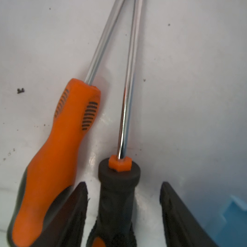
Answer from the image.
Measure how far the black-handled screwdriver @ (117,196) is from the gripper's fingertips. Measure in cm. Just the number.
0.9

